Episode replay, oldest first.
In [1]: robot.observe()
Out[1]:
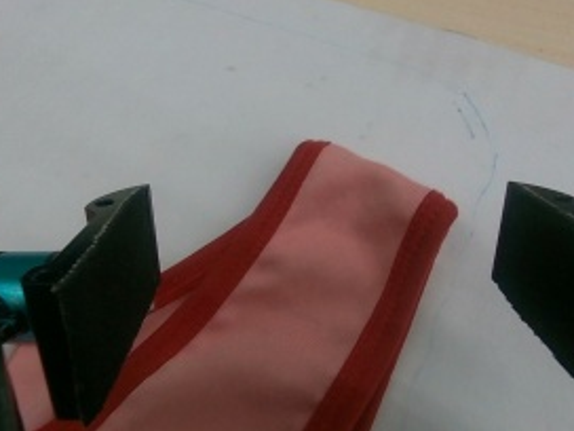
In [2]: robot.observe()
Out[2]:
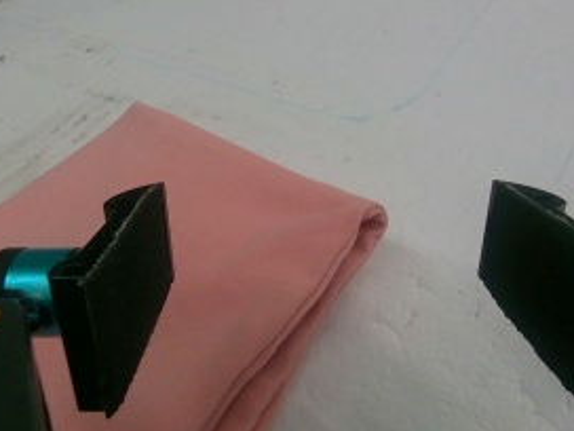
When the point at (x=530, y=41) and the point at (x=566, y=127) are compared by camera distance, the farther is the point at (x=530, y=41).
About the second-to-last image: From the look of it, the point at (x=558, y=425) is 117 millimeters from the camera.
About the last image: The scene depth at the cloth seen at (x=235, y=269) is 172 millimeters.
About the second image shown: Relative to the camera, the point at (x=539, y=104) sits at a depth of 208 millimeters.
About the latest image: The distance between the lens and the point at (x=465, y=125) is 207 millimeters.
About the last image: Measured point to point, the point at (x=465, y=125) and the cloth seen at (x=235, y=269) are 121 millimeters apart.
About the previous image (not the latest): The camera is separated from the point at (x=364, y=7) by 200 millimeters.
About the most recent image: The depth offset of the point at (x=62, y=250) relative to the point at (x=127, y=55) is -224 millimeters.
